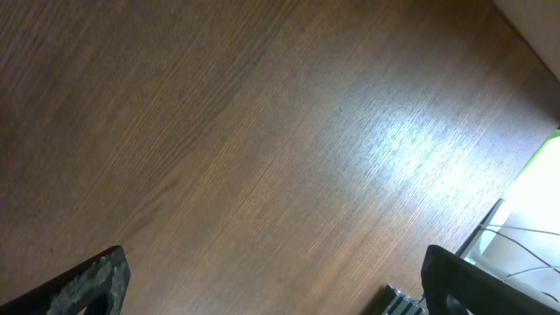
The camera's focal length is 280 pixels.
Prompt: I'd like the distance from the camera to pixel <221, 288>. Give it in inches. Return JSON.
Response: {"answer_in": 14}

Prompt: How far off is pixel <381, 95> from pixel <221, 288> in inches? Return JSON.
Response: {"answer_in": 12}

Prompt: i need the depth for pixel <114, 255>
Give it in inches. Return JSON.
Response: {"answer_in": 3}

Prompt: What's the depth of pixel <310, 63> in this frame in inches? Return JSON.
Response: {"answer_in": 12}

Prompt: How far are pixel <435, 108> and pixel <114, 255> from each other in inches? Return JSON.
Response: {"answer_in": 15}

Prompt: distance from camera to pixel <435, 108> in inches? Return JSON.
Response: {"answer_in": 14}

